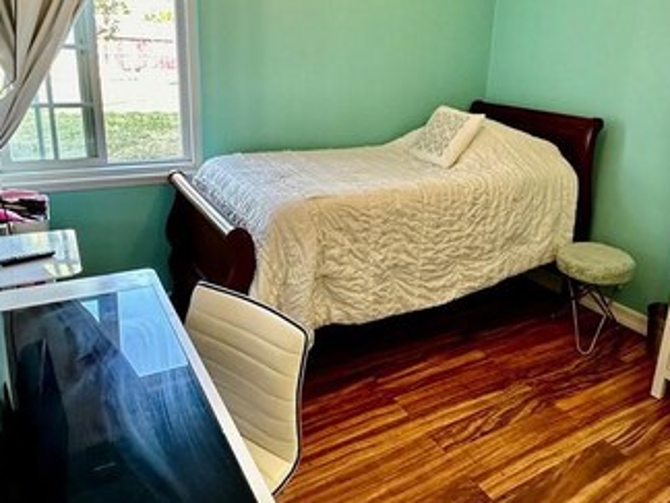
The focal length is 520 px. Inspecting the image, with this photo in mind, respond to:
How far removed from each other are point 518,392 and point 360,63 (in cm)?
212

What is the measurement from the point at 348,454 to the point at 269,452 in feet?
2.32

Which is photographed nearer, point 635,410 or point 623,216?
point 635,410

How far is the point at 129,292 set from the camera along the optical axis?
61.0 inches

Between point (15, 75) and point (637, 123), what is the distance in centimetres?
307

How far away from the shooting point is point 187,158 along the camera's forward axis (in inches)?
118

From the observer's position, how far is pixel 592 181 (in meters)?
2.90

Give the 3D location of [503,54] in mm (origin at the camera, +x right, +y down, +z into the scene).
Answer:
(1201, -1394, 3400)

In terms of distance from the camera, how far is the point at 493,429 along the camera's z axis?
7.01 feet

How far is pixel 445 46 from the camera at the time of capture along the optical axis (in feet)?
11.0

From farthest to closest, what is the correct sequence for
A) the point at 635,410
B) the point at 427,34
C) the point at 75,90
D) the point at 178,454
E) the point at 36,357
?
the point at 427,34, the point at 75,90, the point at 635,410, the point at 36,357, the point at 178,454

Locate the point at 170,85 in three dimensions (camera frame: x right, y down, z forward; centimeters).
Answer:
(-88, -92, 284)

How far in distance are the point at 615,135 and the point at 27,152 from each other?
10.3ft

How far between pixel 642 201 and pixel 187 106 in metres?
2.59

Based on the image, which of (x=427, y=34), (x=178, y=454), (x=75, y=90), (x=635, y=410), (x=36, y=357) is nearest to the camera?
(x=178, y=454)

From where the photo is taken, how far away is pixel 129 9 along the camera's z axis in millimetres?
2635

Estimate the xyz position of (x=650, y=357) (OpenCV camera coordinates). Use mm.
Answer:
(1643, 535, 2586)

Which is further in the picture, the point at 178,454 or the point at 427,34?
the point at 427,34

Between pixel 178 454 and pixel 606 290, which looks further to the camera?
pixel 606 290

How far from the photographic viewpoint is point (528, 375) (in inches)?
97.5

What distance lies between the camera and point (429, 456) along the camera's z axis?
2.01 metres

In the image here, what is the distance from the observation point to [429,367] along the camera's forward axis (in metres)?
2.55

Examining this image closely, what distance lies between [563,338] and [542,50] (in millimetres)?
1804
